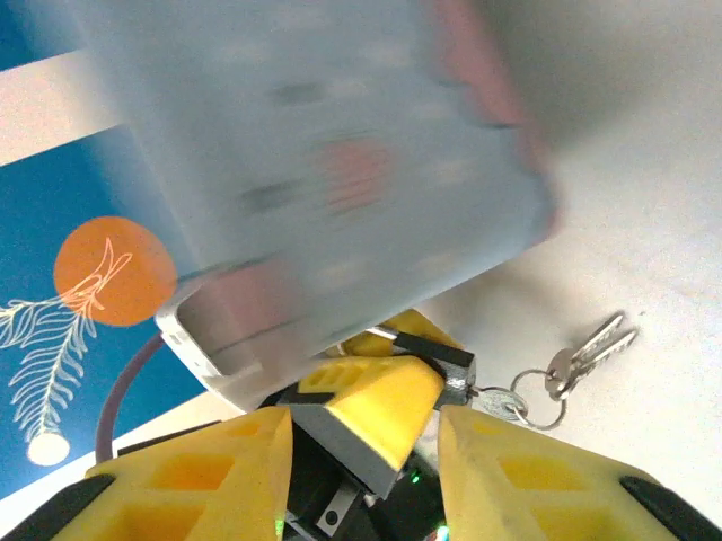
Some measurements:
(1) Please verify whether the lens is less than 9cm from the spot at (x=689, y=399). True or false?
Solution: False
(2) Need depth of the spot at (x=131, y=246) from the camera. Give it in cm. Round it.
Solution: About 65cm
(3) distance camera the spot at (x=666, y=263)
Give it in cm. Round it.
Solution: About 11cm
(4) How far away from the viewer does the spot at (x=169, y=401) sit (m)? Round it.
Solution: About 0.68m
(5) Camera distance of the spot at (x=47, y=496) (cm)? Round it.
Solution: About 64cm
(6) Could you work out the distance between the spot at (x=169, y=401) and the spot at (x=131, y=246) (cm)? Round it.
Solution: About 24cm
